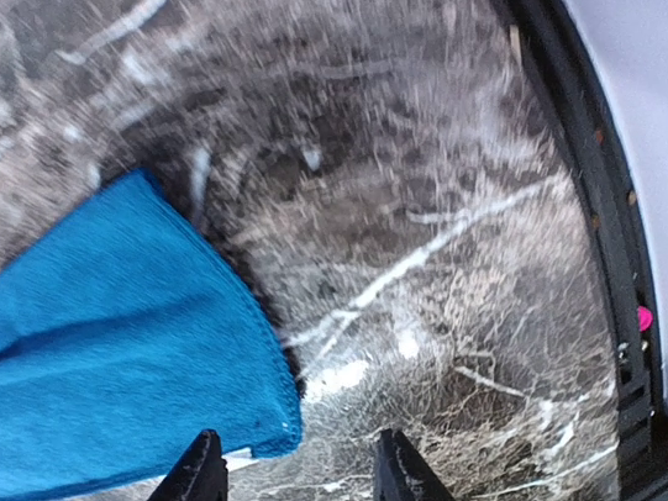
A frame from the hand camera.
Operator: How far is the surface at [45, 222] from the surface at [504, 284] in inches? Number only.
Robot: 8.5
Operator: Give me the range from the camera to the surface at [122, 120]. Measure in inches. Number only.
Robot: 6.3
Operator: How far away does the surface at [520, 489] sit from the point where this was shot in inches? Number only.
Robot: 8.0
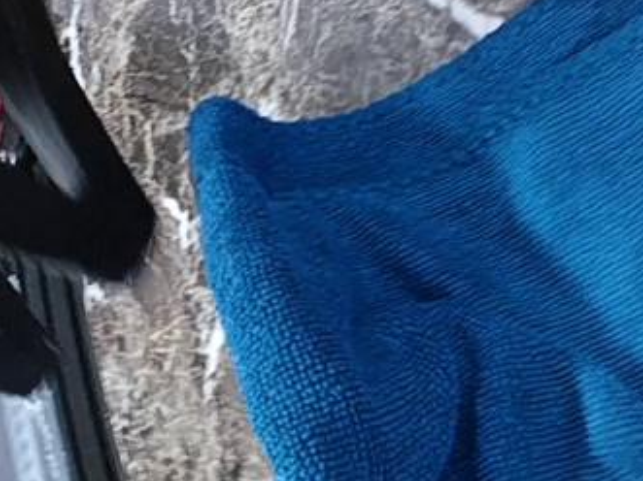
Operator: How far is the surface at [506, 332] from the surface at [146, 443] in inches? Number only.
Robot: 6.3
Operator: Give me the range from the camera to the surface at [506, 332]. Measure in inches. Number only.
Robot: 4.7
Operator: How far away does the surface at [500, 289] sit from the point where this was shot in inches? Number only.
Robot: 4.8
